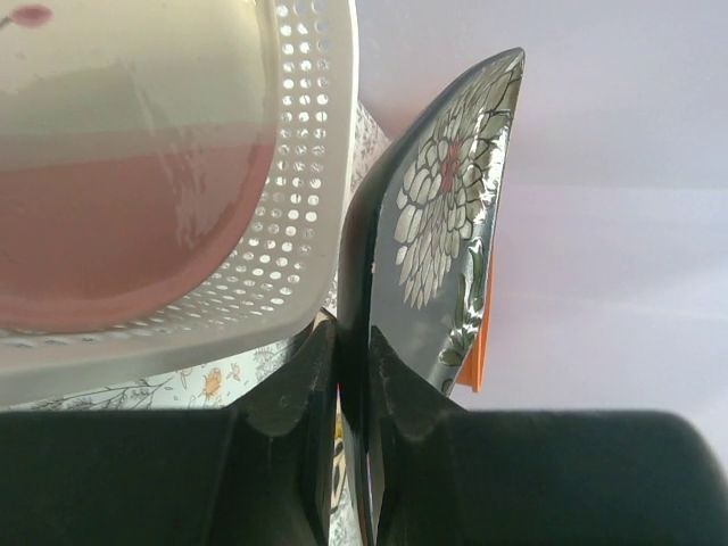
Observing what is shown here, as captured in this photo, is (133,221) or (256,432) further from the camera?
(133,221)

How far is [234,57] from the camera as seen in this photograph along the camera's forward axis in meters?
0.21

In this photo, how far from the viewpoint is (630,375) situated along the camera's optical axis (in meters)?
0.88

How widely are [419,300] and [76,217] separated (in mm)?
130

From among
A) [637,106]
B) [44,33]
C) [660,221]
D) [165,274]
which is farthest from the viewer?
[660,221]

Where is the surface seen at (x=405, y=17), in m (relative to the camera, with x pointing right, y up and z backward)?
(0.047, 0.243, -0.415)

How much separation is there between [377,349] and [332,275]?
0.18 meters

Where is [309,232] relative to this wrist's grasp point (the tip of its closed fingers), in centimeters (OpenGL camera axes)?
(-2.9, 4.8, -15.2)

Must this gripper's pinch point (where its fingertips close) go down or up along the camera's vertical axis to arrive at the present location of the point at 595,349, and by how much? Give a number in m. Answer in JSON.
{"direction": "down", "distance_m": 0.130}

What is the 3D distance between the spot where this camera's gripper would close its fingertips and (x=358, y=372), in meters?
0.03

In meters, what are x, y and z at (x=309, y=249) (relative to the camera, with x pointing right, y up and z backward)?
(-0.030, 0.018, -0.298)

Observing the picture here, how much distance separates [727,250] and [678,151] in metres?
0.31

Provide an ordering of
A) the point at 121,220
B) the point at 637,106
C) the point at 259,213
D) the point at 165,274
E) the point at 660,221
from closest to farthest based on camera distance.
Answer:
1. the point at 121,220
2. the point at 165,274
3. the point at 259,213
4. the point at 637,106
5. the point at 660,221

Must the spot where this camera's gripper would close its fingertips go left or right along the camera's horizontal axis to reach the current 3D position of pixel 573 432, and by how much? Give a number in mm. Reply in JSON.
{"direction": "right", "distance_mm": 18}

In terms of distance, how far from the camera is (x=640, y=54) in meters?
0.42

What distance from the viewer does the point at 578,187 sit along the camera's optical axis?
91.5cm

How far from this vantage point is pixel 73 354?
0.417 feet

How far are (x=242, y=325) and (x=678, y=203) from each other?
3.161 feet

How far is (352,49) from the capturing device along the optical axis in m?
0.30

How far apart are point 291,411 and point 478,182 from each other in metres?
0.17

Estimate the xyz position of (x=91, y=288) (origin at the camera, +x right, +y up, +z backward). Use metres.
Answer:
(-0.093, -0.004, -0.157)

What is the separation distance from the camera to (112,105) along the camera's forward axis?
0.518 feet

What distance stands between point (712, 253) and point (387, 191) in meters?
0.98

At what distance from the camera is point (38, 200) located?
139 mm

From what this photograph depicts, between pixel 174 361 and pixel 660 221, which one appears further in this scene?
pixel 660 221

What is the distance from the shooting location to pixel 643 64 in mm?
439

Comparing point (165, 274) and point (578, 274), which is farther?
point (578, 274)
